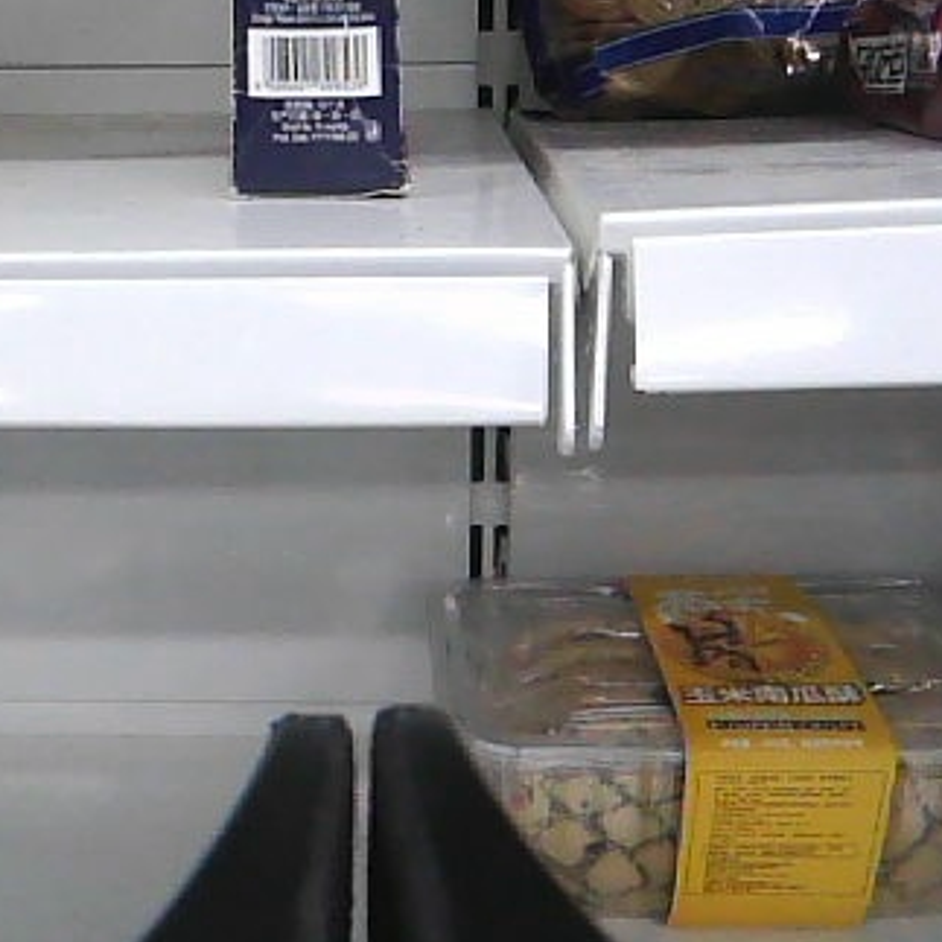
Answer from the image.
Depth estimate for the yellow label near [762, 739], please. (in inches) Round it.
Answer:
20 in
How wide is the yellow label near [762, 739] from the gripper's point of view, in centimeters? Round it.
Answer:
7 cm
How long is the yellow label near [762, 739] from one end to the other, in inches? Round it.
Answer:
6 in
